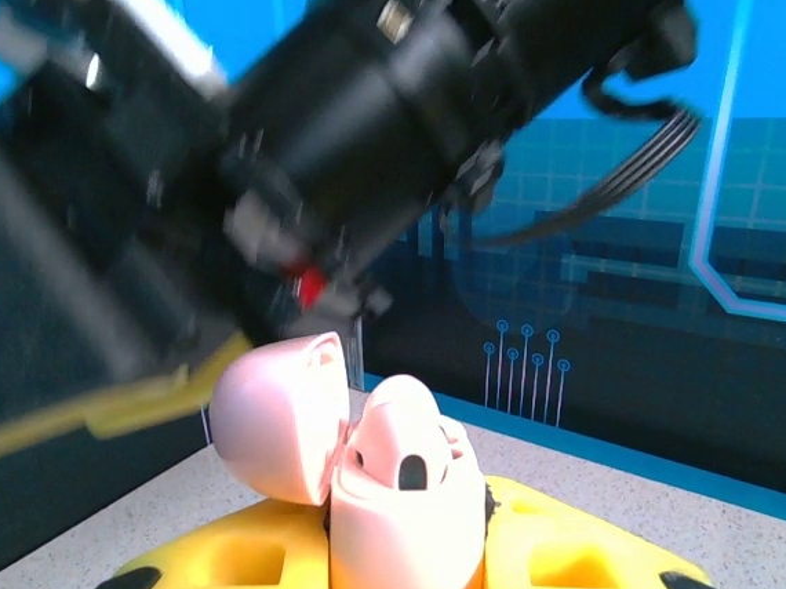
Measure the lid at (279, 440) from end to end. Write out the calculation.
True size ≈ 2.3 cm
Opposite edges: (279, 342), (279, 498)
Size in pixels = 498 - 342 = 156 px
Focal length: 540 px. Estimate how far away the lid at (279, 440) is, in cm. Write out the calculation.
Distance = focal length · true size / size in pixels = 540 · 2.3 / 156 = 8.0 cm
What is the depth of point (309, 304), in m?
0.12
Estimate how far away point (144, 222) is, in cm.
9.3
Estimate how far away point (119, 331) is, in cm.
9.0
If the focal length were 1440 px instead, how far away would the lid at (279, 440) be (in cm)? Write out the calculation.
Distance = focal length · true size / size in pixels = 1440 · 2.3 / 156 = 21.2 cm
